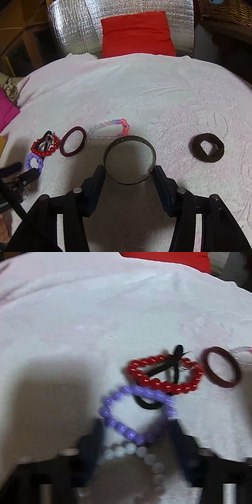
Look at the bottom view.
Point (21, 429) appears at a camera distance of 10.5 cm.
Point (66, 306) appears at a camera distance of 21.3 cm.
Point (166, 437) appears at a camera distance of 11.1 cm.
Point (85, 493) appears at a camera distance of 8.4 cm.
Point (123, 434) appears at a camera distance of 11.0 cm.
